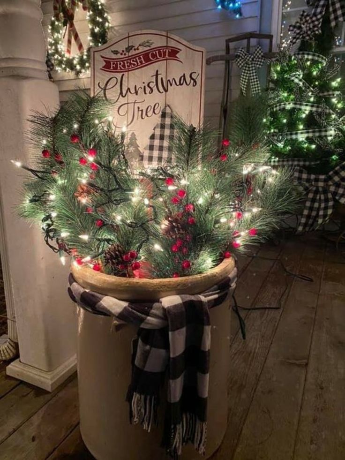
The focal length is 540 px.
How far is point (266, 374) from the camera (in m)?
1.796
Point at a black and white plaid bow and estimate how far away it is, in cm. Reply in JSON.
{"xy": [250, 69], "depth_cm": 347.8}
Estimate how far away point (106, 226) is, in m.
1.322
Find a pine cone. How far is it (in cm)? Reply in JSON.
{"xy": [114, 256], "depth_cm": 128.8}
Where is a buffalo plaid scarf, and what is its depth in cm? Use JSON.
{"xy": [167, 355], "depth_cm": 123.4}
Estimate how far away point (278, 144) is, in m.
3.186
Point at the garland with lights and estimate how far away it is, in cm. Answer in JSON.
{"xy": [152, 197], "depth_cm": 134.1}
